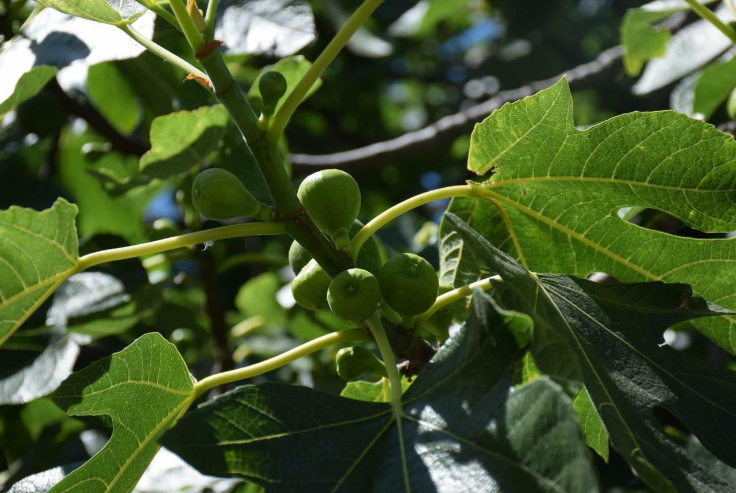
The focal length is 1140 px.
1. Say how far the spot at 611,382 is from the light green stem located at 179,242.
19.2 cm
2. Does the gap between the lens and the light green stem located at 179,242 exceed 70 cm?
no
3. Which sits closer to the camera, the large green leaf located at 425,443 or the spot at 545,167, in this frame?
the large green leaf located at 425,443
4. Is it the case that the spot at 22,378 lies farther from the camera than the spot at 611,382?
yes
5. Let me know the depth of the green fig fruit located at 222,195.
48.2 cm
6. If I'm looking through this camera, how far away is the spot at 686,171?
50.1 cm
